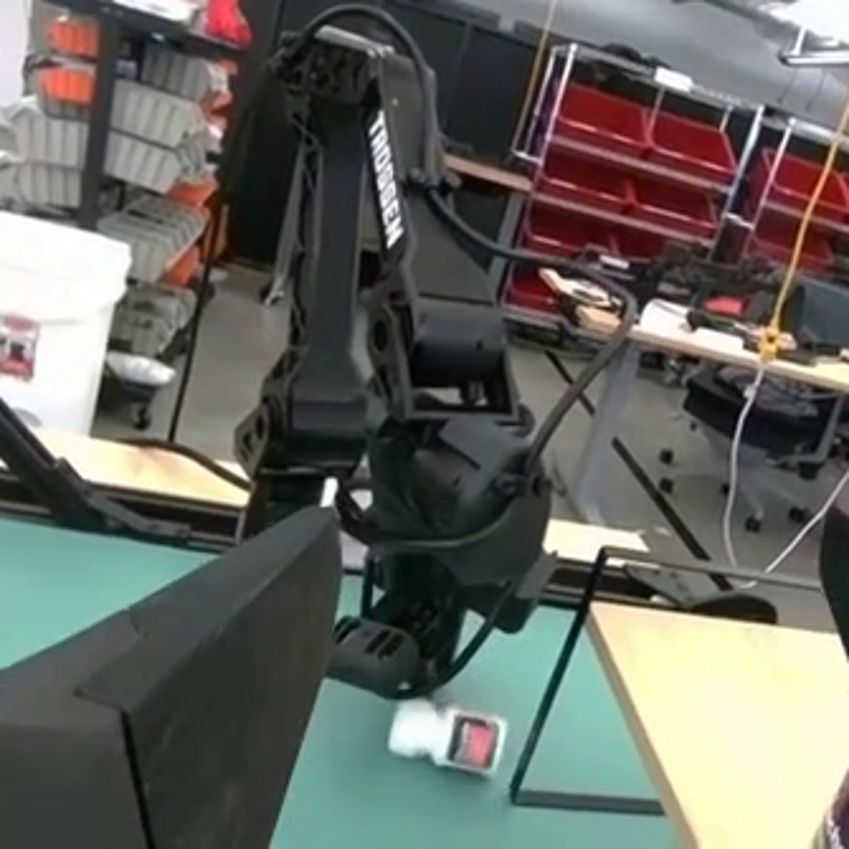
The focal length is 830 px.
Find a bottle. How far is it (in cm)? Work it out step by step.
Pixel: (454, 736)
Edge pixels: (394, 723), (500, 749)
Size in pixels = sqrt((500 - 394)**2 + (749 - 723)**2) = 109 px
Real size ~ 6.6 cm
Distance = focal length * real size / size in pixels = 830 * 6.6 / 109 = 50.3 cm
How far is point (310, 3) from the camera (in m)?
4.102
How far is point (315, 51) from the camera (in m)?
0.549
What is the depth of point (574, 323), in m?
2.541
